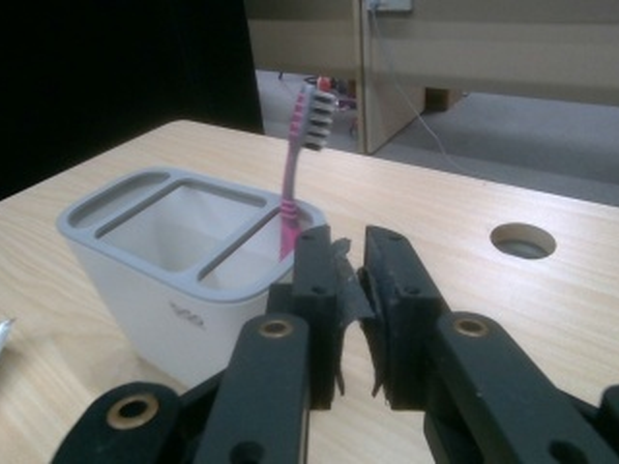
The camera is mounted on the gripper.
How far does point column 614, row 165 sit from point column 376, row 89 in centimetres? Number only.

98.5

Point column 117, row 109 vs point column 175, row 174: is the first one farther from the camera?

Yep.

How far would I have to move to get from point column 28, row 252 to point column 175, row 174 in a straight line in centimetres? Number only.

25.4

Depth of point column 376, row 89 from the viewer in centimetres? Number only.

178.9

Point column 28, row 252 is further than point column 445, row 379 by how much in centimetres? Number only.

35.0

What distance separates point column 20, row 348 from point column 117, row 109 in centimetres? Number only.

94.2

between point column 20, row 348 and point column 614, row 165 which is further from camera

point column 614, row 165

